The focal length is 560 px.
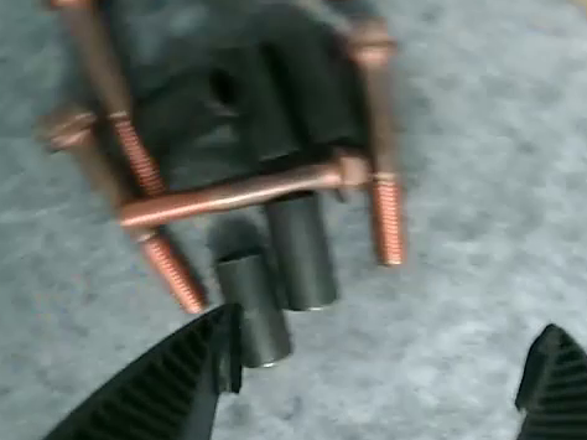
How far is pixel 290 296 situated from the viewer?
0.17m

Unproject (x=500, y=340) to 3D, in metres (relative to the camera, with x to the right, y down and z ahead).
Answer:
(0.067, 0.039, 0.183)

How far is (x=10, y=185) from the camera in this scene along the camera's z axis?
17.2 cm

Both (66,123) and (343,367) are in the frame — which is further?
(343,367)

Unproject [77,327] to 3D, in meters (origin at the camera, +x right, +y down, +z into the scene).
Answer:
(-0.069, 0.034, 0.178)

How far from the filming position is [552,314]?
18.3 cm

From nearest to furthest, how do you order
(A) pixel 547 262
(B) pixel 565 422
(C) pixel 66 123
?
(B) pixel 565 422 < (C) pixel 66 123 < (A) pixel 547 262

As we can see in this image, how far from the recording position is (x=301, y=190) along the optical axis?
0.17 metres

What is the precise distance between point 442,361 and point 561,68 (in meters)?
0.10

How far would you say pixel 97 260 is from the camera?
0.18 meters

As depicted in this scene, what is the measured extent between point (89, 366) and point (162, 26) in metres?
0.11

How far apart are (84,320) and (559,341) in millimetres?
137

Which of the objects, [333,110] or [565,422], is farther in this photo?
[333,110]

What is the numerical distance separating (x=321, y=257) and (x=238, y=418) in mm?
61

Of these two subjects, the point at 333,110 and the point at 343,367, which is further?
the point at 343,367

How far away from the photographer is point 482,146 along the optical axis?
176mm

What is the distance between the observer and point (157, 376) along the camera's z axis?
10.1 centimetres

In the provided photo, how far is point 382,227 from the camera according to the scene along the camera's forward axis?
172 millimetres

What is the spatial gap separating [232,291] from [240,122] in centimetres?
5.1

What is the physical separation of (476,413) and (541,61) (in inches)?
4.49

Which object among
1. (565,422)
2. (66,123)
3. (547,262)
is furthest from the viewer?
(547,262)

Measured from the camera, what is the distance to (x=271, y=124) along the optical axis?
0.16m

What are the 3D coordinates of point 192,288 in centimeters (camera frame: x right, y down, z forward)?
(-3.2, 2.1, 17.5)
